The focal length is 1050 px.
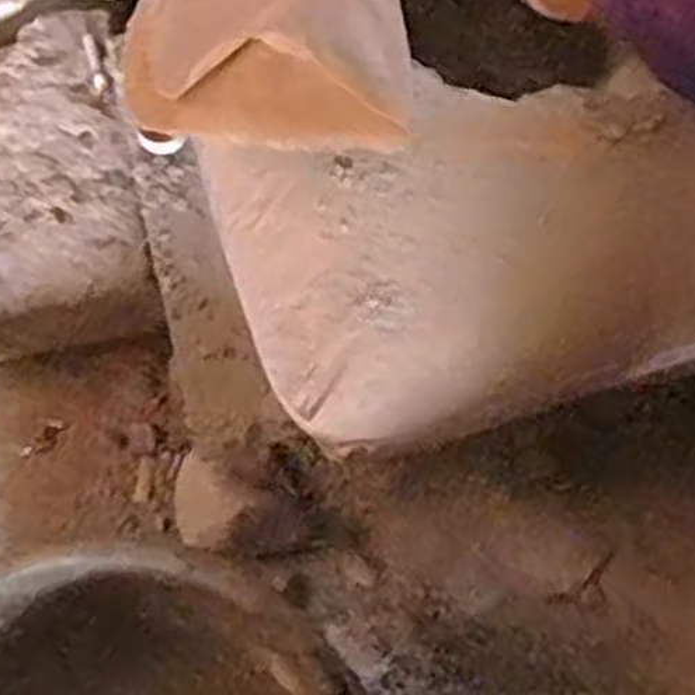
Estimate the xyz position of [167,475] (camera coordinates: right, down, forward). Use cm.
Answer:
(-11.3, 7.8, 66.5)

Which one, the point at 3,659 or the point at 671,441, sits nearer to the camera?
the point at 3,659

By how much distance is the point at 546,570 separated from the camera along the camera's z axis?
656 millimetres

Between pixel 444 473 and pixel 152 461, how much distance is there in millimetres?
183

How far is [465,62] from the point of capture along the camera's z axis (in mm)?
566

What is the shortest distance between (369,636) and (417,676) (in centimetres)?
3.5

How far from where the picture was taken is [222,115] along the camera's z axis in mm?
430

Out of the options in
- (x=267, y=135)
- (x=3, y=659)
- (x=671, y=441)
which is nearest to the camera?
(x=267, y=135)

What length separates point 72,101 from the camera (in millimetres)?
625

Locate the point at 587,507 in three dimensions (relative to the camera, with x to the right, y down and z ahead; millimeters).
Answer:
(148, 97, 660)

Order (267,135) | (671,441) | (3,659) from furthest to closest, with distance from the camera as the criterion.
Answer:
1. (671,441)
2. (3,659)
3. (267,135)

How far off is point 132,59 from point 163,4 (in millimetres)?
34

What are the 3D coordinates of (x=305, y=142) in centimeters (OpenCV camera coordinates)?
(-1.8, -8.8, 43.8)

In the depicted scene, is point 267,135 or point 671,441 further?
point 671,441

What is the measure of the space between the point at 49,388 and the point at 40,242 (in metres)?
0.119

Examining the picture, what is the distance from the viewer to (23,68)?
63.1 cm

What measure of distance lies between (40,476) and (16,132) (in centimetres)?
21.4

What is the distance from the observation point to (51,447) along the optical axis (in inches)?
26.46

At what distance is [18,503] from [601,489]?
0.361 m

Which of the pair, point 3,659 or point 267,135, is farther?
point 3,659

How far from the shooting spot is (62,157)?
618 mm

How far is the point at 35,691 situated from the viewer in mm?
518

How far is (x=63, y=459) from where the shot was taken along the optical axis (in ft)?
2.191
